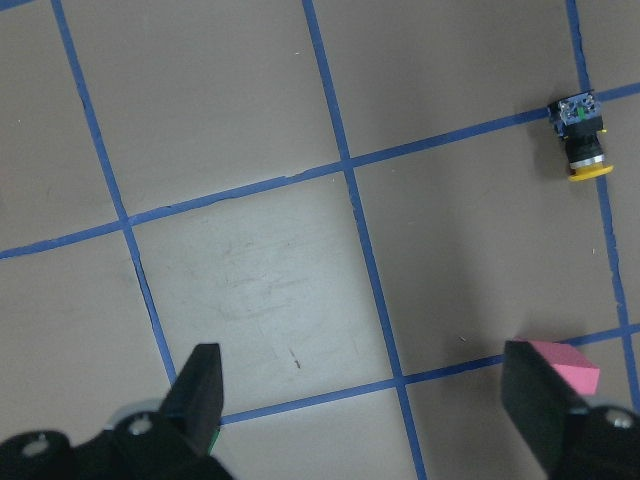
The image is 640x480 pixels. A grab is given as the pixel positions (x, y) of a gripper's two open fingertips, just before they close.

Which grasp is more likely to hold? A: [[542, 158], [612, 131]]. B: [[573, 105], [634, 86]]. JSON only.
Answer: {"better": "A", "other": "finger_hits_object"}

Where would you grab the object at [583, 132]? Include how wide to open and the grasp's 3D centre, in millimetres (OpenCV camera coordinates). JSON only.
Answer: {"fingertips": [[544, 147], [604, 127]], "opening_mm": 58, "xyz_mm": [236, -97, 448]}

